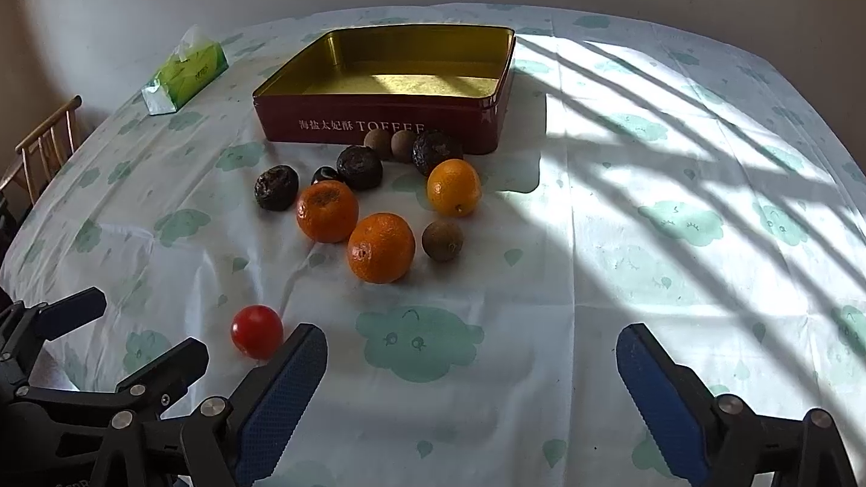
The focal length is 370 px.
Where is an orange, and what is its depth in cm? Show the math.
Pixel: (382, 239)
Edge pixels: (381, 213), (381, 283)
Span in pixels = 283 - 213 = 70 px
Real span ≈ 4.0 cm
Depth = focal length · real span / span in pixels = 370 · 4.0 / 70 = 21.1 cm
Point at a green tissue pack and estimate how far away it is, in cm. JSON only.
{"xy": [198, 59], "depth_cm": 42.5}
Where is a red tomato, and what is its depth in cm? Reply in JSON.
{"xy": [255, 329], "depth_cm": 16.9}
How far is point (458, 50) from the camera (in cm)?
40.2
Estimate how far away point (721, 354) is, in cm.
17.2
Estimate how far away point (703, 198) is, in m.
0.258
